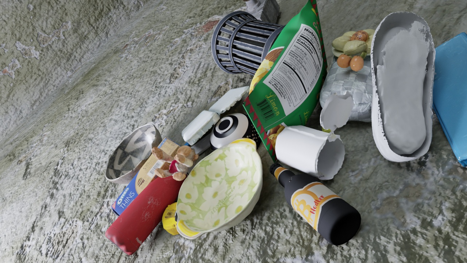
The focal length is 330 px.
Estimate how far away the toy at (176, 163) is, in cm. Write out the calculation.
Endpoints: (154, 155), (198, 155)
Physical span ≈ 9.4 cm
Apparent span = 198 - 154 = 44 px
Depth = focal length · physical span / apparent span = 330 · 9.4 / 44 = 70.5 cm
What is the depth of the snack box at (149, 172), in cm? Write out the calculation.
Endpoints: (174, 142), (116, 214)
Physical span ≈ 21.7 cm
Apparent span = √((174 - 116)² + (214 - 142)²) = 92 px
Depth = focal length · physical span / apparent span = 330 · 21.7 / 92 = 77.8 cm
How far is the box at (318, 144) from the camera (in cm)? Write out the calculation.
Endpoints: (331, 95), (331, 179)
Physical span ≈ 14.0 cm
Apparent span = 179 - 95 = 84 px
Depth = focal length · physical span / apparent span = 330 · 14.0 / 84 = 55.0 cm
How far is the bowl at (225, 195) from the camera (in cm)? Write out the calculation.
Endpoints: (253, 140), (181, 235)
Physical span ≈ 22.5 cm
Apparent span = √((253 - 181)² + (235 - 140)²) = 119 px
Depth = focal length · physical span / apparent span = 330 · 22.5 / 119 = 62.4 cm
